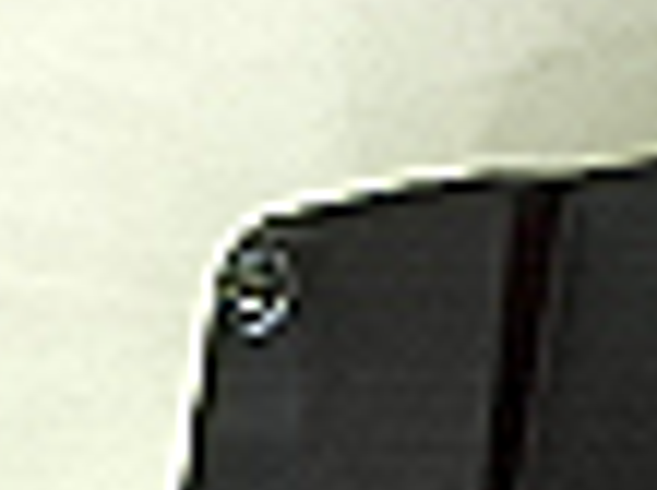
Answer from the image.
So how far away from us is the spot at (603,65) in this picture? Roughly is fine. ~88 cm
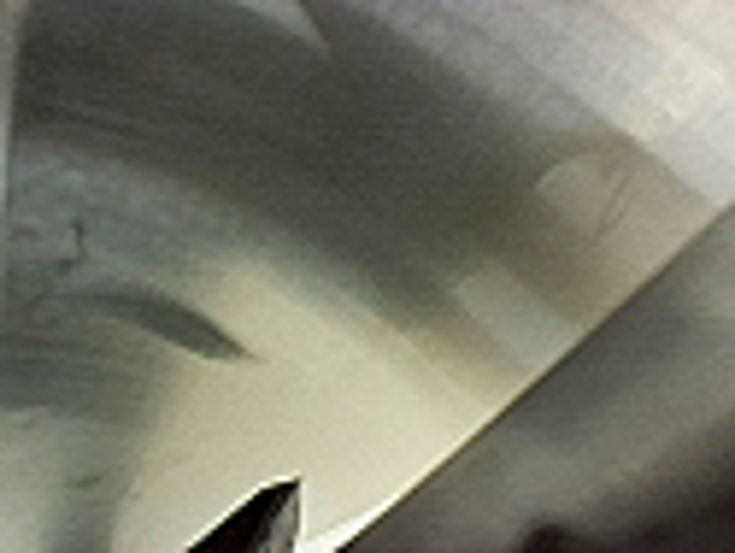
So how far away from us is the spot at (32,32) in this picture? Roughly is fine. ~7 cm
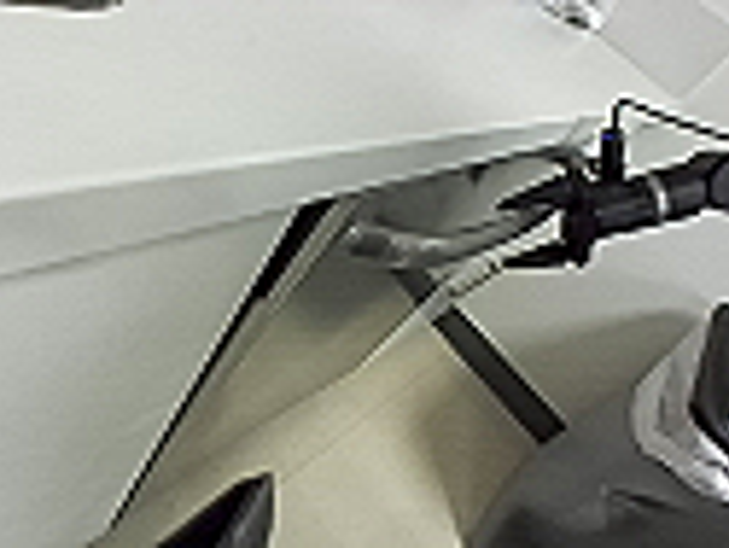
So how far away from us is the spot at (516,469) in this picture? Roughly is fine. ~149 cm
